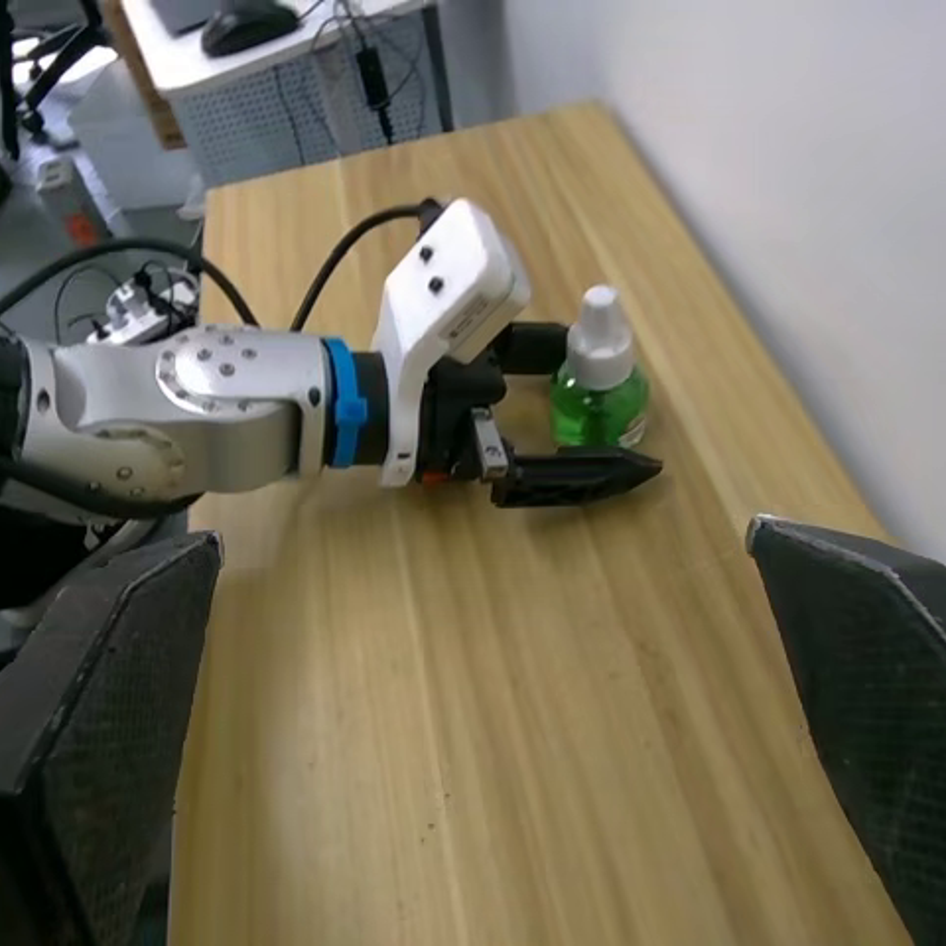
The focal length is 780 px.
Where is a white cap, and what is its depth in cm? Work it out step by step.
Position in the image: (602, 339)
Opposite edges: (600, 286), (600, 389)
Span in the image = 389 - 286 = 103 px
True span ≈ 4.2 cm
Depth = focal length × true span / span in the image = 780 × 4.2 / 103 = 31.8 cm
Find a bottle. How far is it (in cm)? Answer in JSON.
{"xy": [602, 389], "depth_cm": 32.3}
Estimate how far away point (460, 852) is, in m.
0.257
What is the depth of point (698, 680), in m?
0.281
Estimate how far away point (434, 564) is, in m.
0.325
